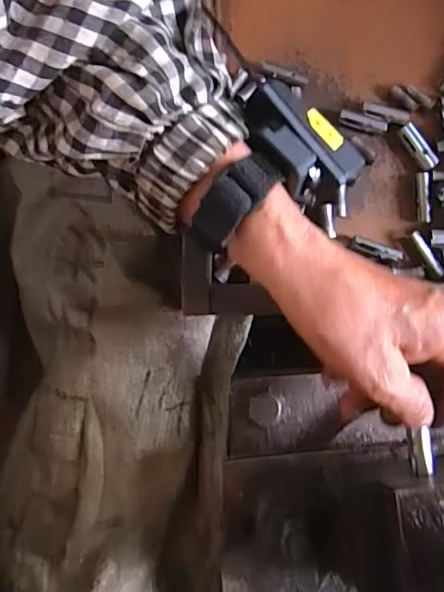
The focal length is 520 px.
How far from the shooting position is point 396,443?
33.5 centimetres

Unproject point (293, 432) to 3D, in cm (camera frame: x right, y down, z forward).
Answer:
(4.7, 7.8, 34.9)

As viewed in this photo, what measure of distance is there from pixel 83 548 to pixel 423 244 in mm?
287

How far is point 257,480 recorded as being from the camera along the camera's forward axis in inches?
13.12

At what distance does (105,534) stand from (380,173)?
0.294 metres

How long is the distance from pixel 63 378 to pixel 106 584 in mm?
119

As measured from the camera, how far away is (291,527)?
317 mm

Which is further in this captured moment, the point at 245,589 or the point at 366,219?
the point at 366,219

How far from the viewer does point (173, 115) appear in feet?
0.803

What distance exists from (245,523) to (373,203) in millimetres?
220

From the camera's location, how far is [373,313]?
245 mm

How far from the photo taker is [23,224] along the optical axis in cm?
38.7

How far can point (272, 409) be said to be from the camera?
0.347 m

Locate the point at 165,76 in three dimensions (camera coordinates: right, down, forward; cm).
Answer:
(-2.7, -10.7, 24.2)

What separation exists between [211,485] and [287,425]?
0.257 ft

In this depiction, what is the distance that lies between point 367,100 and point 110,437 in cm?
29.3

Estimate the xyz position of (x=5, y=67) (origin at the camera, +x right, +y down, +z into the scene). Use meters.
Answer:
(-0.097, -0.105, 0.235)

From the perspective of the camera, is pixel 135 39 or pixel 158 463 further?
pixel 158 463

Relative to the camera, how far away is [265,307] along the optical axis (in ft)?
1.111

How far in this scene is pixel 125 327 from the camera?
0.373 metres

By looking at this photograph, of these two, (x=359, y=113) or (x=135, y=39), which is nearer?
(x=135, y=39)

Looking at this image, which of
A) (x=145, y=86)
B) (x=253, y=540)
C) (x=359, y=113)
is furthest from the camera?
(x=359, y=113)

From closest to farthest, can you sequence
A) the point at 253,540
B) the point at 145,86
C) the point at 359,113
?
1. the point at 145,86
2. the point at 253,540
3. the point at 359,113
